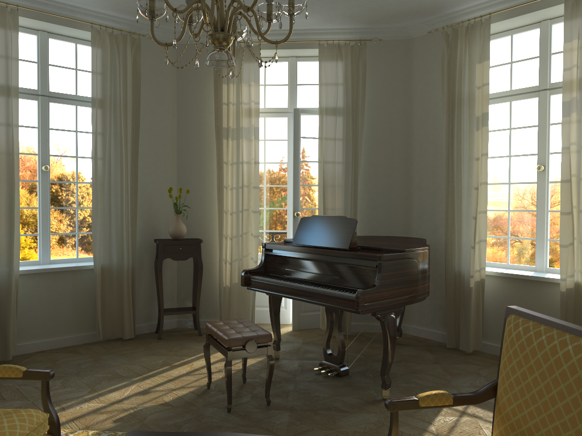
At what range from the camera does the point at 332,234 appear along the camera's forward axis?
4362 millimetres

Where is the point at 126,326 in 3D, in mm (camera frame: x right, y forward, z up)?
(-1830, 5607, -1204)

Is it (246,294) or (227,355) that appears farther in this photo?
(246,294)

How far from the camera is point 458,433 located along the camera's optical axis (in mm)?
3387

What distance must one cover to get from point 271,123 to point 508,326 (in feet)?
15.5

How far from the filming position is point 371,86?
5.99m

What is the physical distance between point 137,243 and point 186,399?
8.07ft

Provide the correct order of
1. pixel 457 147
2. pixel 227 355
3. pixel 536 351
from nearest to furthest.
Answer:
pixel 536 351 < pixel 227 355 < pixel 457 147

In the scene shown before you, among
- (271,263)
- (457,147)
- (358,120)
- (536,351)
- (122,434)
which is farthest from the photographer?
(358,120)

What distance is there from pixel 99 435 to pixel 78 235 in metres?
2.99

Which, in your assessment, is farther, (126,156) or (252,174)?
(252,174)

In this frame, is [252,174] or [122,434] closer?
[122,434]

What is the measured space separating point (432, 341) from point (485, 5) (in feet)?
11.9

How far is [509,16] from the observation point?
5030 millimetres

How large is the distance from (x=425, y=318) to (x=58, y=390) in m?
3.86

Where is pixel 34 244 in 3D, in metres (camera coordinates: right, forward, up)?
(-2.78, 5.47, -0.29)

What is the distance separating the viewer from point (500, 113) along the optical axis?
5442 millimetres

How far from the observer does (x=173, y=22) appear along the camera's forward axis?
18.9ft

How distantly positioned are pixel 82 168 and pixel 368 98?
11.3 ft

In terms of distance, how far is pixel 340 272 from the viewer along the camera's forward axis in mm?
4150

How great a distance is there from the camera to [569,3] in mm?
4441

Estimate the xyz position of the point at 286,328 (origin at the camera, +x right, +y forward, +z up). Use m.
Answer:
(-0.06, 6.23, -1.37)

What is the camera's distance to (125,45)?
5.54m
